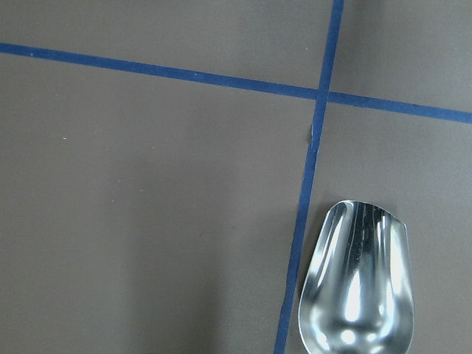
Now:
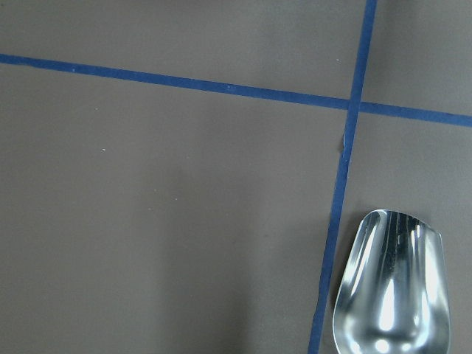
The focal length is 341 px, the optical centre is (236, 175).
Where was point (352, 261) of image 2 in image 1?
[319, 252]
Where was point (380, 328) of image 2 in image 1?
[346, 319]
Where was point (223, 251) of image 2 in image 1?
[190, 244]
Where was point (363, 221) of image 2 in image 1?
[330, 212]
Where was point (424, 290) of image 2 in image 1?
[389, 281]
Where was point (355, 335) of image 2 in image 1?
[322, 326]
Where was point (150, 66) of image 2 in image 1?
[114, 52]
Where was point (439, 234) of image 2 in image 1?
[404, 225]
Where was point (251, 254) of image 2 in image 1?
[218, 247]
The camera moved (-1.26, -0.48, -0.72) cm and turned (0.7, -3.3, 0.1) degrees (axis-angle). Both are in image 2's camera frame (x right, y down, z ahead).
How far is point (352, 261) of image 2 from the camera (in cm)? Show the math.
Same point in image 1: (319, 252)
Lens distortion: small
Corrected for the turn = (319, 252) rotated by (-0.7, 3.3, -0.1) degrees = (341, 257)
Parallax in x = 341 - 352 = -11 px
Pixels from centre = 341 - 236 = 105 px
Depth = (focal length · move right - pixels from centre · move ahead) / parallax = (341 · (-1.26) - 105 · (-0.72)) / (-11) = (-429.66 - (-75.6)) / (-11) = -354.06 / (-11) = 32.2 cm
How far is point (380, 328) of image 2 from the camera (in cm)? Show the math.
Same point in image 1: (346, 319)
Lens distortion: small
Corrected for the turn = (346, 319) rotated by (-0.7, 3.3, -0.1) degrees = (369, 327)
Parallax in x = 369 - 380 = -11 px
Pixels from centre = 369 - 236 = 133 px
Depth = (focal length · move right - pixels from centre · move ahead) / parallax = (341 · (-1.26) - 133 · (-0.72)) / (-11) = (-429.66 - (-95.76)) / (-11) = -333.9 / (-11) = 30.4 cm
